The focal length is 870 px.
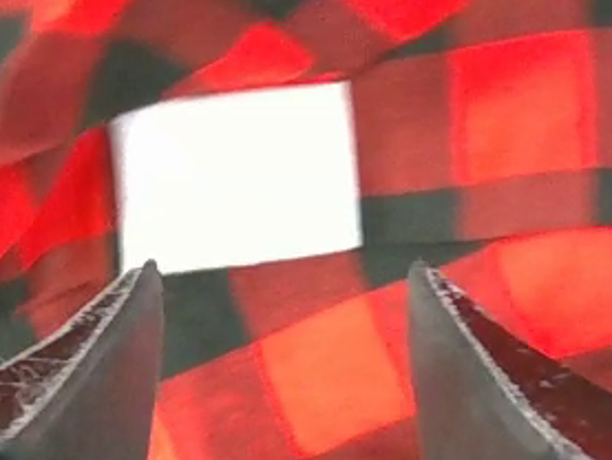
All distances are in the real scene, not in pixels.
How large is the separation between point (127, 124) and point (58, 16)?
7.3 centimetres

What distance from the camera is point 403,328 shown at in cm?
25.8

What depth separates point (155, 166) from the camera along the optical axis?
25.7 cm

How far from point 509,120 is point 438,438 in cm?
13.7

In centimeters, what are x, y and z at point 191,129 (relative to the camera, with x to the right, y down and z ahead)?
(-3.4, -3.0, 25.4)

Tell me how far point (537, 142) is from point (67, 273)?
0.492 feet

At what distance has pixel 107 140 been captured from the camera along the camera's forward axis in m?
0.260

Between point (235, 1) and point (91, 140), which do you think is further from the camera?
point (91, 140)

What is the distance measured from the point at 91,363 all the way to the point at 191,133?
0.521 feet

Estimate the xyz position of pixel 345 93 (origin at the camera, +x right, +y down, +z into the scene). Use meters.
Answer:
(0.012, -0.040, 0.252)

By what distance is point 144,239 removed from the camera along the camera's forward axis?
0.862ft

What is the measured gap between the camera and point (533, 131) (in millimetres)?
235

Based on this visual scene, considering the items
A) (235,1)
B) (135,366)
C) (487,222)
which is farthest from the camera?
(487,222)

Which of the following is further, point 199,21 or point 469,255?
point 469,255

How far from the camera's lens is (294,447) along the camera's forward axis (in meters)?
0.265

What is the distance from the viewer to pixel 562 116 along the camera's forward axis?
0.764 feet

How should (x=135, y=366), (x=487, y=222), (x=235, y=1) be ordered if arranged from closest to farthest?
(x=135, y=366)
(x=235, y=1)
(x=487, y=222)

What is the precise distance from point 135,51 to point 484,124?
0.320 feet

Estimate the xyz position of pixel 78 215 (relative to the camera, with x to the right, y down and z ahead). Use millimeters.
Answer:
(-69, -5, 262)

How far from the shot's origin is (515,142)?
23.7cm

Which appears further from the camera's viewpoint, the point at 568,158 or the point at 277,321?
the point at 277,321

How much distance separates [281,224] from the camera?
0.851 ft

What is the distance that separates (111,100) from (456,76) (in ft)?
0.313
